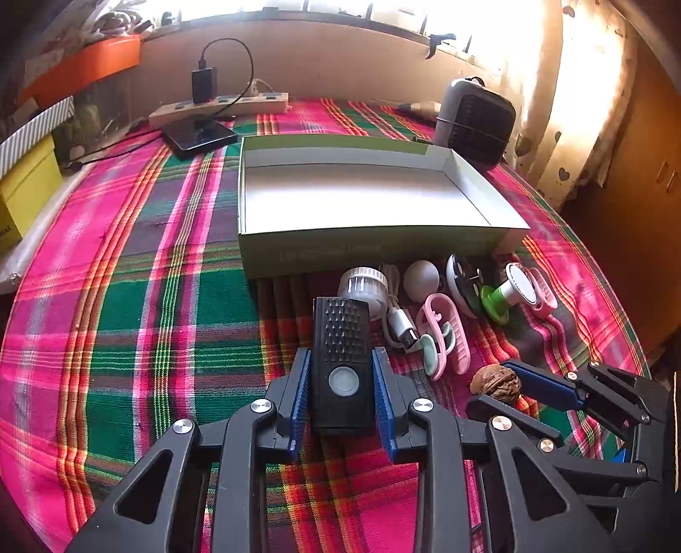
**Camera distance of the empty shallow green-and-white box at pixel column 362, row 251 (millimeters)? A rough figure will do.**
157

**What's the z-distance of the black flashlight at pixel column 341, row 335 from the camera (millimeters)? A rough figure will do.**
118

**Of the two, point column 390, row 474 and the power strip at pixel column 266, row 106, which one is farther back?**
power strip at pixel column 266, row 106

